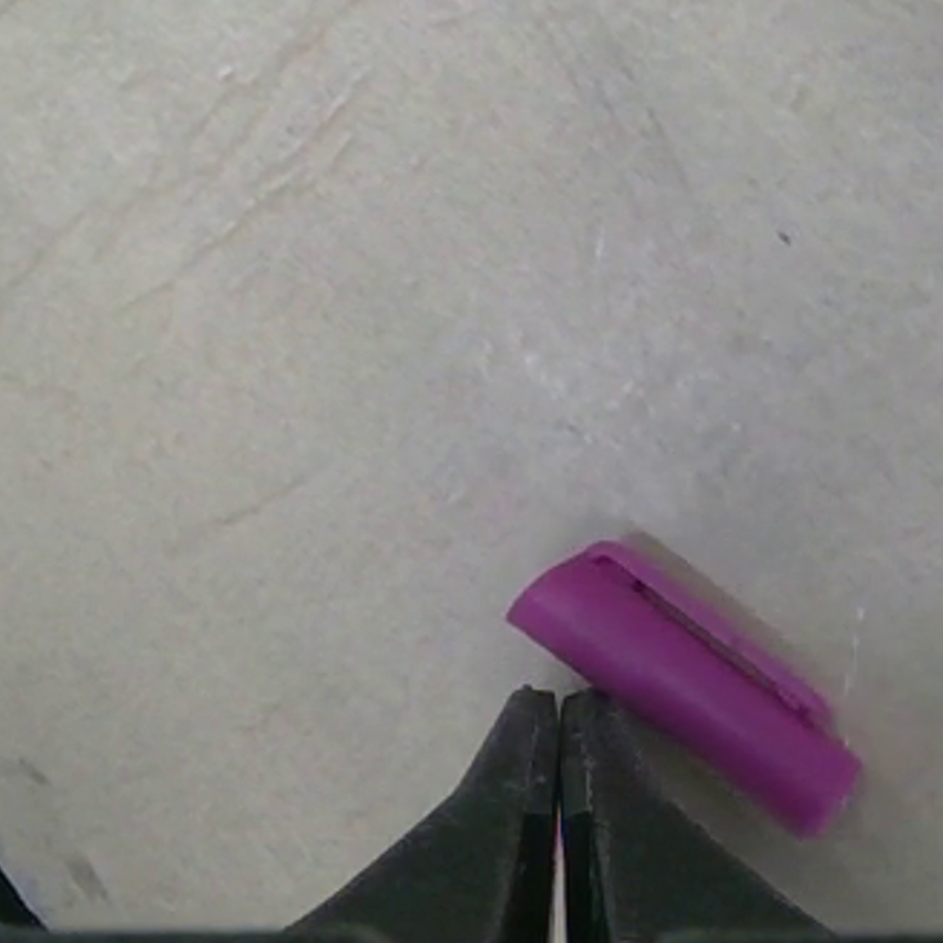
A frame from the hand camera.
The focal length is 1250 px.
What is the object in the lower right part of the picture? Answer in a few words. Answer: A purple pen or marker cap
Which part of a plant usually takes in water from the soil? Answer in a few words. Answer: The roots
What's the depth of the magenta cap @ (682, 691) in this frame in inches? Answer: 5.4 inches
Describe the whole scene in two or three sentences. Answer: A magenta cap with a clip along its side lies on a pale, scuffed surface. The dark, tapered tips of a gripper reach in from the bottom edge, close to the cap. The rest of the surface is mostly bare, with some scratches and faint marks.
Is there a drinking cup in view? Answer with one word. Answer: No
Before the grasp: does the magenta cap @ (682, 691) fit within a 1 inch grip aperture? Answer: yes
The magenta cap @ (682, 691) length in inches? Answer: 1.6 inches
